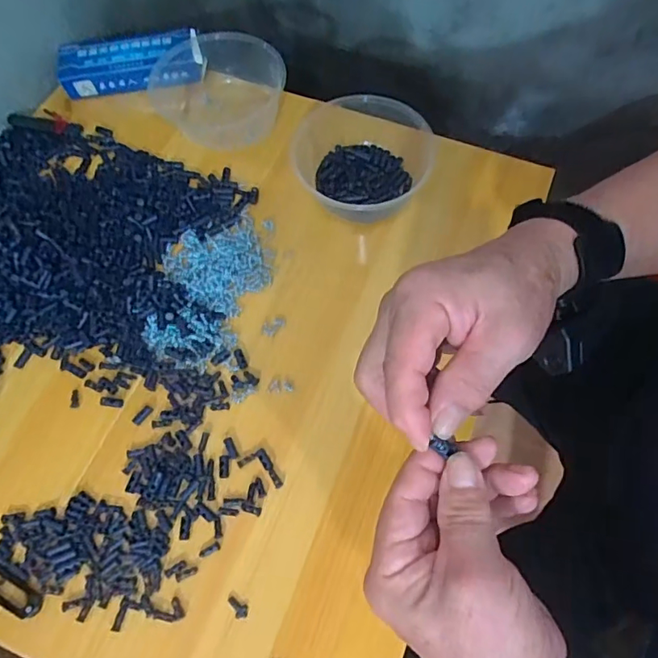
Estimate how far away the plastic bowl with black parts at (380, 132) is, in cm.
52.2
